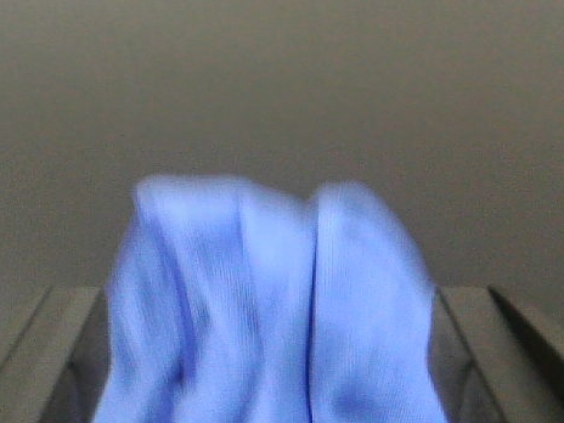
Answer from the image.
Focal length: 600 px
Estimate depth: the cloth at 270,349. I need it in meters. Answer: 0.240 m
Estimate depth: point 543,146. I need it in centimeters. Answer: 32.4 cm
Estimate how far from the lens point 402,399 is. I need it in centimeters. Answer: 21.8 cm
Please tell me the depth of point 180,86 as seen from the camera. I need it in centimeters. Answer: 35.1 cm
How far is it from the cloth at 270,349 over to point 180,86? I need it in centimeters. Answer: 17.8 cm
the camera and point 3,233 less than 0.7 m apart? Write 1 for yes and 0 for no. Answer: 1
